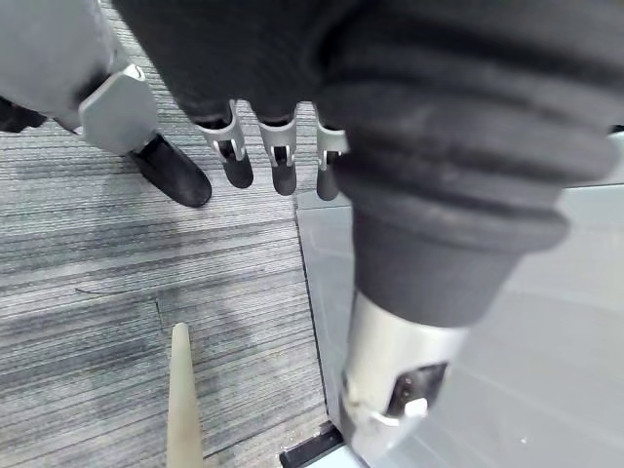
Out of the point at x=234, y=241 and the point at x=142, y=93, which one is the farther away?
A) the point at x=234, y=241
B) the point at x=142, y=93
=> A)
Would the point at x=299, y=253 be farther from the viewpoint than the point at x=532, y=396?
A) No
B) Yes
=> B)
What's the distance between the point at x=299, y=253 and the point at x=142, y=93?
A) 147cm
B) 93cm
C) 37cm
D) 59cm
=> C)
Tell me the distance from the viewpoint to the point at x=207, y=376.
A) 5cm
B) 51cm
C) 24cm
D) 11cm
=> B)
